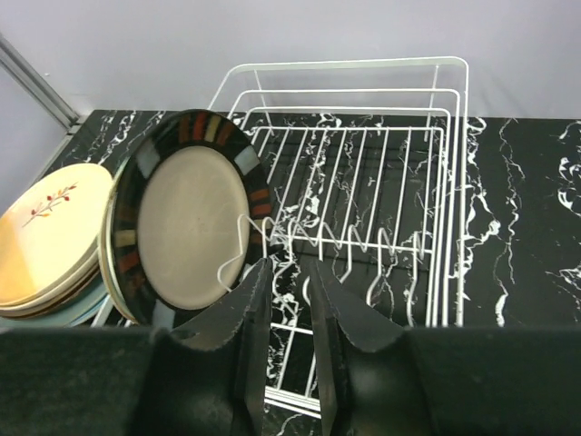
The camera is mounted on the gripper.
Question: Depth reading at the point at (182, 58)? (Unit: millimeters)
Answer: 559

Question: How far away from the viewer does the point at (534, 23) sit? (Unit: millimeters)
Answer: 384

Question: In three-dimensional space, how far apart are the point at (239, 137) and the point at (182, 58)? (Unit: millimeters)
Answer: 273

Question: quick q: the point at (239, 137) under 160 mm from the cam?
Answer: No.

